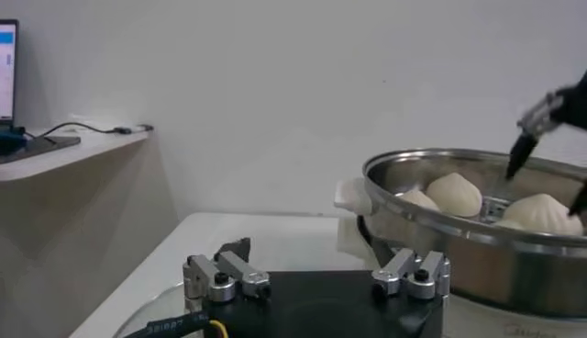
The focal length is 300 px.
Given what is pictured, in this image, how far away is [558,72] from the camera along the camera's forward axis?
0.605 meters

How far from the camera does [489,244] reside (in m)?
0.239

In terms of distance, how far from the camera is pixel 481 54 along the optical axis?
610 millimetres

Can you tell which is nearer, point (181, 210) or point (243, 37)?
point (243, 37)

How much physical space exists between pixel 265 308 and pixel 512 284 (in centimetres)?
21.3

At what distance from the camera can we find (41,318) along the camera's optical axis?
0.954 metres

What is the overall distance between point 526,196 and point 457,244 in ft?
0.888

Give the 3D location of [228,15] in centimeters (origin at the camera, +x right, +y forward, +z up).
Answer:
(-14.4, 63.8, 33.3)

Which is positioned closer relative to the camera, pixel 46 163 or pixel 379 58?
pixel 46 163

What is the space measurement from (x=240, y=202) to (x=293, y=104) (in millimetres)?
280

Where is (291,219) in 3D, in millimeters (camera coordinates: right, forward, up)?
(-13, 732, -114)

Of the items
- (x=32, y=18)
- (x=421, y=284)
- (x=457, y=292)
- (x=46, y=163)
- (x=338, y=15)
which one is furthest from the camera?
(x=32, y=18)

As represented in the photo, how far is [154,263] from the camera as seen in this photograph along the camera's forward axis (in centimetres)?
56.3

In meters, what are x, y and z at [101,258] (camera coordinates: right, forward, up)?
(-0.562, 0.859, -0.249)

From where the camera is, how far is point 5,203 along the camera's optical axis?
2.720 ft

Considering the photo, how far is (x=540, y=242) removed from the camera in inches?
8.82

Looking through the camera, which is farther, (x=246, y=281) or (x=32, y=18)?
(x=32, y=18)

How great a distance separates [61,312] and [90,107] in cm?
67.7

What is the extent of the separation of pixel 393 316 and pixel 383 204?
7.27 inches

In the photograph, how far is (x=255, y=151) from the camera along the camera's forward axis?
2.370 ft

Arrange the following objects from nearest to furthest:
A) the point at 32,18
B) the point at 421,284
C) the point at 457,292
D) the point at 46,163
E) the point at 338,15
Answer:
the point at 421,284, the point at 457,292, the point at 46,163, the point at 338,15, the point at 32,18

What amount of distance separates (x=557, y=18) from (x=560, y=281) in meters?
0.598

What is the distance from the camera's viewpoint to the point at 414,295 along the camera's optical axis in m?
0.152
